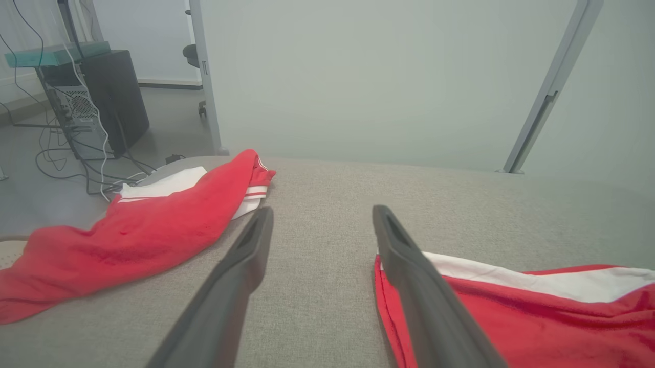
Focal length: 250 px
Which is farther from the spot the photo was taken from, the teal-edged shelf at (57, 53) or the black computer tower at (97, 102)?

the black computer tower

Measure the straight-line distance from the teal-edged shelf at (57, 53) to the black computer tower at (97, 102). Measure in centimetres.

26.2 centimetres

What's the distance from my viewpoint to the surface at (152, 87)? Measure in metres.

2.600 metres

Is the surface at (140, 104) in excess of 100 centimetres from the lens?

yes

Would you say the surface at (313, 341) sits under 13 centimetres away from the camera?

no

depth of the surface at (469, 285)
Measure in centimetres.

25.2 centimetres

